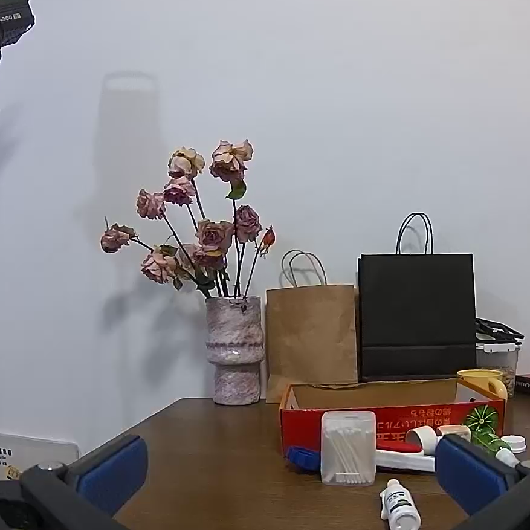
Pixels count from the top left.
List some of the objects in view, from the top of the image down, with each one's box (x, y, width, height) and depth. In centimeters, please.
1. black paper bag: [358, 213, 118, 168], 94.2 cm
2. brown paper bag: [265, 250, 92, 152], 101.4 cm
3. marble flower vase: [205, 297, 60, 109], 97.2 cm
4. clear plastic container: [477, 343, 43, 54], 92.8 cm
5. red cardboard box: [280, 379, 225, 74], 83.8 cm
6. clear plastic container: [321, 410, 55, 75], 50.4 cm

